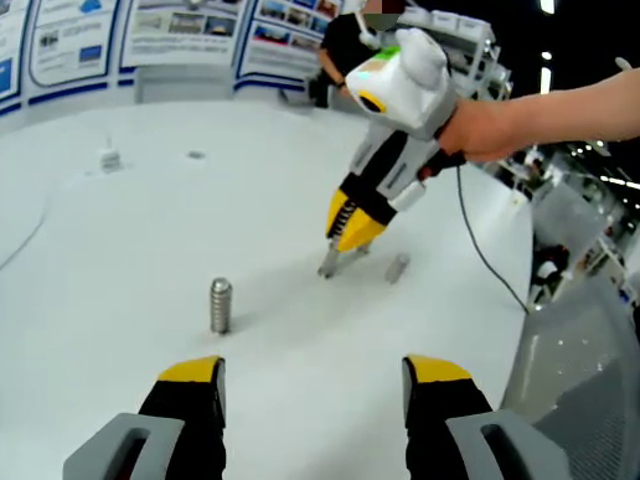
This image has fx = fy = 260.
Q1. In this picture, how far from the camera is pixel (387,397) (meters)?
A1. About 0.186 meters from the camera.

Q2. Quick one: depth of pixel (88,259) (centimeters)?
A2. About 19.4 centimeters from the camera.

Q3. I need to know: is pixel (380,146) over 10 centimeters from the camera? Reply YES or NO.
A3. YES

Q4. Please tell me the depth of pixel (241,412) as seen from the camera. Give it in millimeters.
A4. About 148 millimeters from the camera.

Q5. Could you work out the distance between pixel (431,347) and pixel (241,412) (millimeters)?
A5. Roughly 192 millimeters.

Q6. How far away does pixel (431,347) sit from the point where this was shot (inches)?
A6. Roughly 9.4 inches from the viewpoint.

